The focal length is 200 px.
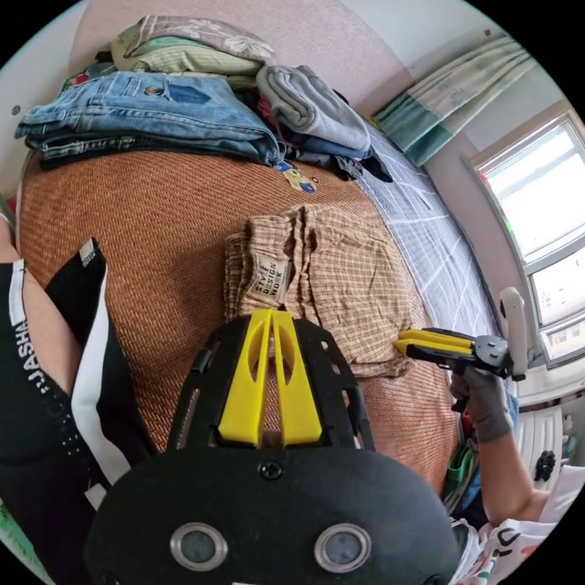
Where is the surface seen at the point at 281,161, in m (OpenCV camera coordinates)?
(-0.016, -0.249, 0.346)

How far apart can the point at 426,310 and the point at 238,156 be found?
0.568m

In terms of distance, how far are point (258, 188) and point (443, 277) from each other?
0.766 m

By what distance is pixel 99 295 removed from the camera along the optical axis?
0.424 ft

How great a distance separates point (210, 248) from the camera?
0.729 ft

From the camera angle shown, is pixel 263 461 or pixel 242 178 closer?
pixel 263 461

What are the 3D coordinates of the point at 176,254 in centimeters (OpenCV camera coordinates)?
(-12.5, -4.4, 19.7)

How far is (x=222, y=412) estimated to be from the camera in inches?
2.42

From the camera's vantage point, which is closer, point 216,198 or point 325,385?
point 325,385

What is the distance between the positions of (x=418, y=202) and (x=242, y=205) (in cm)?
97.6

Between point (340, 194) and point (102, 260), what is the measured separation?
1.467 ft

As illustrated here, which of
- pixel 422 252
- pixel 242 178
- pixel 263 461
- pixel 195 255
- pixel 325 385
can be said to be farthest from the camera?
pixel 422 252

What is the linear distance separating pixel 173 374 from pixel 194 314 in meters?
0.063

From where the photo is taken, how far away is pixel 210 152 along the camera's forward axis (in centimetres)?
26.6

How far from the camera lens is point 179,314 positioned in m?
0.180

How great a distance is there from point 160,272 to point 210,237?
7.3 cm

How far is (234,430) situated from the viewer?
5.6 cm

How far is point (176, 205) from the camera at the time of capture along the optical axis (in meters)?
0.214

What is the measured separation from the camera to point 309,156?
399 millimetres

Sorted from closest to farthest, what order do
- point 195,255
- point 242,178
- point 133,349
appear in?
point 133,349
point 195,255
point 242,178

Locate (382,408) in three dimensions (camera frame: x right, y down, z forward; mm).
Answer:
(159, 194, 297)

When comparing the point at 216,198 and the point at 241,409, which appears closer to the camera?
the point at 241,409

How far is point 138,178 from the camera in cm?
19.2
